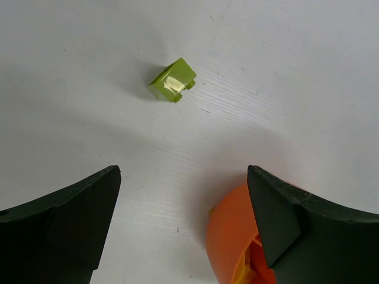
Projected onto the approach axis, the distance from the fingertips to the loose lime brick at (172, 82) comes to 3.1 inches.
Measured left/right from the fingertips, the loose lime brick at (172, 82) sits 0.4 inches to the left.
